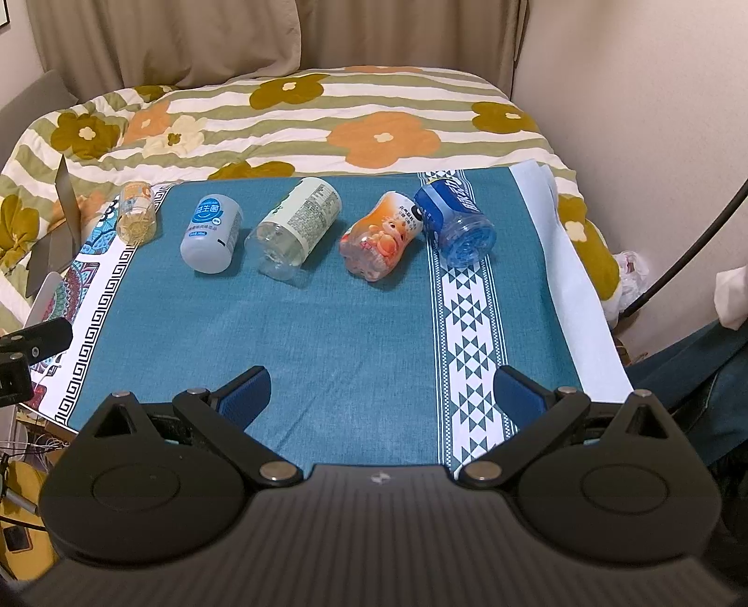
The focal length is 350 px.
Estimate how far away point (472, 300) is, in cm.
35.3
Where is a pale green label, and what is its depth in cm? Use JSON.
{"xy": [295, 229], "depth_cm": 33.3}
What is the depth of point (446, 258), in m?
0.352
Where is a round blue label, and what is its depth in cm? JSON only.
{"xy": [207, 209], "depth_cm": 34.8}
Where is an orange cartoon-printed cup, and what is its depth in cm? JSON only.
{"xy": [379, 243], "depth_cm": 32.7}
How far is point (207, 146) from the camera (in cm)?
88.9
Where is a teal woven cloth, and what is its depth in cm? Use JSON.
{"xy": [356, 327], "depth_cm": 33.6}
